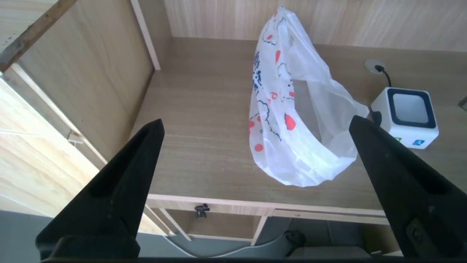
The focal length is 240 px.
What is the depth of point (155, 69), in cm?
61.5
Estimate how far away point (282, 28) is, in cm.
45.5
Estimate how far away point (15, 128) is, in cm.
36.4
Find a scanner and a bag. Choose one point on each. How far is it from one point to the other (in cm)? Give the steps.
Scanner: pixel (409, 112), depth ≈ 47.5 cm
Bag: pixel (292, 109), depth ≈ 37.8 cm
Offset across the image ≈ 25.7 cm
Depth offset = 47.5 − 37.8 = 9.7 cm
Distance = √(offset across the image² + depth offset²) = √(25.7² + 9.7²) = 27.5 cm
